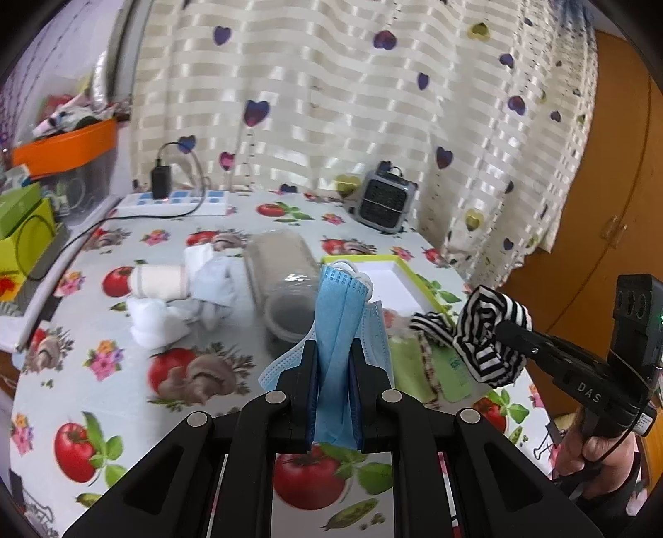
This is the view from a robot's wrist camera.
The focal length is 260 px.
The distance from the camera to point (x=284, y=93) is 17 in.
From the camera, point (x=452, y=113) is more distant than point (x=143, y=275) by 11 in.
The camera is separated from point (x=253, y=130) by 19 in.
Judging by eye, point (x=330, y=359) is 4 in from the camera.
The camera sees point (x=446, y=296) at a depth of 18 in.
The depth of point (x=397, y=171) is 26 in.
